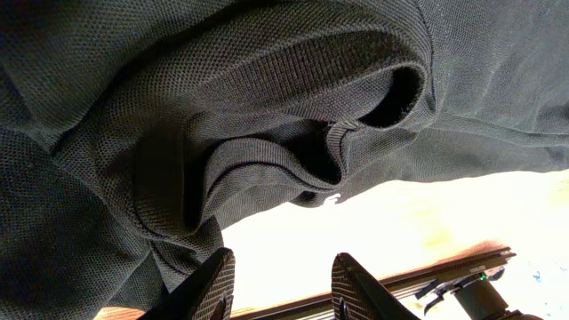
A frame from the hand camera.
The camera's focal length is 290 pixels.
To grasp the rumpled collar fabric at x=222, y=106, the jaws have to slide left.
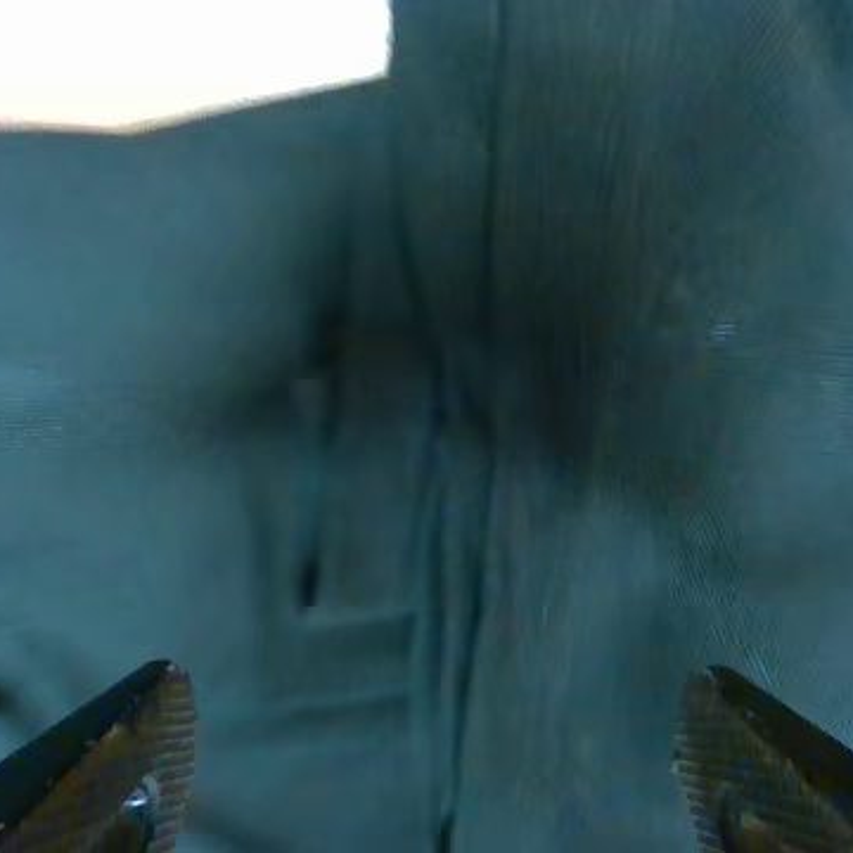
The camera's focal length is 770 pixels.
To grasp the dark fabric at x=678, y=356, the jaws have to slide right.
